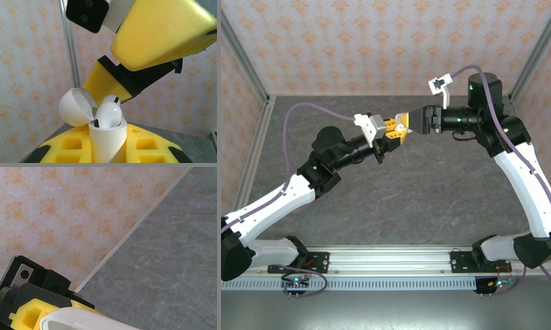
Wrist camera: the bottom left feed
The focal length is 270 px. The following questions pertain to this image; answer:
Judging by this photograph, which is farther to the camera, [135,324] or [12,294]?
[135,324]

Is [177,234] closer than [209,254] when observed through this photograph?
No

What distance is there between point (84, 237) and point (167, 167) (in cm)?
34.0

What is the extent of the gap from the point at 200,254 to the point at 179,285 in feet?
0.28

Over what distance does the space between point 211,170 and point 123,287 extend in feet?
1.27

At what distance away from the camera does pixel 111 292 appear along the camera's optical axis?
716 millimetres

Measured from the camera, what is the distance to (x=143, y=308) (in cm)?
62.4

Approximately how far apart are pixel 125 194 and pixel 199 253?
0.33 metres

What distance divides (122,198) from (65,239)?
0.722 feet

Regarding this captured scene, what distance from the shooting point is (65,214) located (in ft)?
2.57

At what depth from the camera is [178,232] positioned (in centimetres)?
69.8

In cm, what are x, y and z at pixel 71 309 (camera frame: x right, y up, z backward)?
(-1.4, -2.3, -10.0)

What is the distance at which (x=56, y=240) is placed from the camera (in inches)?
31.52

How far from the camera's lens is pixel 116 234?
89.1cm

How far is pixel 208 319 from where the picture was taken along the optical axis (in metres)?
0.52

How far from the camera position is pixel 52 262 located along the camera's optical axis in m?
0.82

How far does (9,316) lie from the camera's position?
0.461 ft

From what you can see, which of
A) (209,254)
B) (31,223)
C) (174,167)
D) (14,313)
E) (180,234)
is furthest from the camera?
(174,167)

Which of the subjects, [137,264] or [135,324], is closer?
[135,324]

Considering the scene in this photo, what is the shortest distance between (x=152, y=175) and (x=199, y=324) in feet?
1.66

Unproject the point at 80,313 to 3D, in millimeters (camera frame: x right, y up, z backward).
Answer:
(-10, -24, -97)

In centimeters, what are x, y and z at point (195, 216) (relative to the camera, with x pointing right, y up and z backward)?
(21.2, 7.9, -69.6)

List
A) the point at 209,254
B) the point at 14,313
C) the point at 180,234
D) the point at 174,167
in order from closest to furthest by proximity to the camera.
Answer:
the point at 14,313 → the point at 209,254 → the point at 180,234 → the point at 174,167
